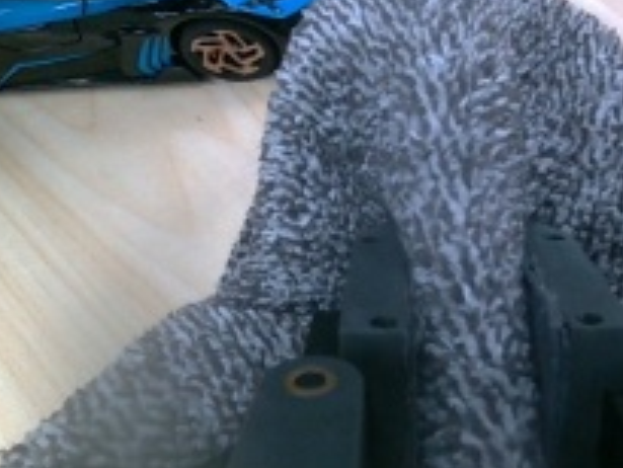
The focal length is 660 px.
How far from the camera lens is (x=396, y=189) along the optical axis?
8.4cm

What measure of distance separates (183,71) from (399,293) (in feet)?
0.365

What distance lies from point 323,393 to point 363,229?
0.032 meters

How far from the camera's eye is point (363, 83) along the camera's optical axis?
9.0 cm

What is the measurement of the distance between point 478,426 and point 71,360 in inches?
4.19

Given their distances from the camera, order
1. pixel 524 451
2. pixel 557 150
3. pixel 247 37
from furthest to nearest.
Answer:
1. pixel 247 37
2. pixel 557 150
3. pixel 524 451

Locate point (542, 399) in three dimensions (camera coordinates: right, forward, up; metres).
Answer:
(0.025, 0.069, -0.018)

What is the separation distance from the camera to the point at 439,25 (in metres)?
0.089

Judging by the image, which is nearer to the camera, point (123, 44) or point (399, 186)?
point (399, 186)

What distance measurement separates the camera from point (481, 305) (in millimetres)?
73

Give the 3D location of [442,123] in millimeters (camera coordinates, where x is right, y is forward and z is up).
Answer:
(17, 83, 14)

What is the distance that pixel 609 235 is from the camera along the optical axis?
0.087 m

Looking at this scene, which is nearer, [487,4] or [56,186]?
[487,4]

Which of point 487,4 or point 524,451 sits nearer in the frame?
point 524,451

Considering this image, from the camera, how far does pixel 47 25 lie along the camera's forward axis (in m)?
0.157

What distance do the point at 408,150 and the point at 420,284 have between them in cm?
1.8

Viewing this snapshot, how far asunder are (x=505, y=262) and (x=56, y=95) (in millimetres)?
143

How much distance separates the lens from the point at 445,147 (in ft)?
0.267

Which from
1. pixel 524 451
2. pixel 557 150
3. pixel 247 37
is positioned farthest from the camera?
pixel 247 37

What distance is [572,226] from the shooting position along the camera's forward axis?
0.289 feet

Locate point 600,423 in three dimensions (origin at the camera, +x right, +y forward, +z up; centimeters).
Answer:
(3.0, 6.4, -2.0)

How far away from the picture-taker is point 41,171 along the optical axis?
172 millimetres
